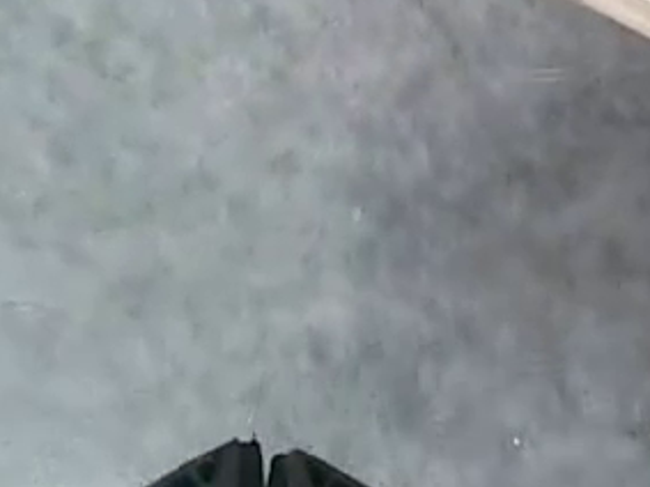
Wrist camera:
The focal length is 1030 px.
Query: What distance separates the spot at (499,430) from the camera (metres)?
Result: 0.169 m.
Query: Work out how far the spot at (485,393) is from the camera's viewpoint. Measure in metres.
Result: 0.169 m.
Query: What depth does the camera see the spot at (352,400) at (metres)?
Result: 0.171 m.
